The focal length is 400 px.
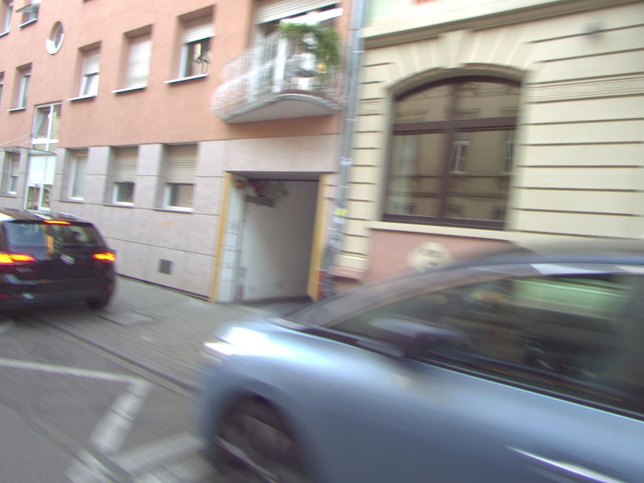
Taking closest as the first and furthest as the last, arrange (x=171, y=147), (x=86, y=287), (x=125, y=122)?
1. (x=86, y=287)
2. (x=171, y=147)
3. (x=125, y=122)

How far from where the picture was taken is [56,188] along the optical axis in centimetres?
1168

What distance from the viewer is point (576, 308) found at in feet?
4.25

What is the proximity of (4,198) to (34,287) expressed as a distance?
1083cm

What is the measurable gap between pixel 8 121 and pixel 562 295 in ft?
56.8

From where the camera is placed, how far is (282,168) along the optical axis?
22.9ft

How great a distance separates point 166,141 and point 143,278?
2956 millimetres

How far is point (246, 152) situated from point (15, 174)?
10.8 m

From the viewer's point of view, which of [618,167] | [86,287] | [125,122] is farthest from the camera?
[125,122]

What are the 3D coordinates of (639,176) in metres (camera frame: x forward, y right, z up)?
(4.18, 3.48, 0.69)

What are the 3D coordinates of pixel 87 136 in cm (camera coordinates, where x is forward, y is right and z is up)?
(1092, -616, 265)

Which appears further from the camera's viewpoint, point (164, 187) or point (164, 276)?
point (164, 187)

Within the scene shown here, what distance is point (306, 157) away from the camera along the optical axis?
667 cm

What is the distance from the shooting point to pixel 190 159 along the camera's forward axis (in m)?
8.78

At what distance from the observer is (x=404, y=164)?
21.6ft

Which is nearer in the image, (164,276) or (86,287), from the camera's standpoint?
(86,287)

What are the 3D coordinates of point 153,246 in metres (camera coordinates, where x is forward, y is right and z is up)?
(8.89, -3.66, -0.11)

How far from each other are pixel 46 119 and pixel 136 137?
5.85 meters

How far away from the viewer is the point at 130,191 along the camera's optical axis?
35.2 feet

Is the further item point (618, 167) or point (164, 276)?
point (164, 276)

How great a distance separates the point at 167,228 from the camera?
8725 mm

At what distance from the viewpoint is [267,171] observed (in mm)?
7203

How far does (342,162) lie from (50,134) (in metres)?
10.2
